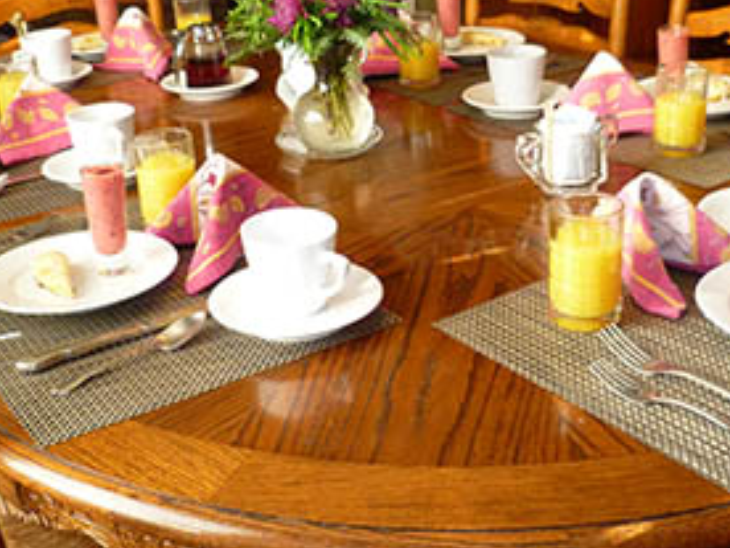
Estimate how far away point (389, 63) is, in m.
1.72
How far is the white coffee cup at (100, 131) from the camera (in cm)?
136.1
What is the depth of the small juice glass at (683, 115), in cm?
134.5
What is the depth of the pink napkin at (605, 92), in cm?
151.2
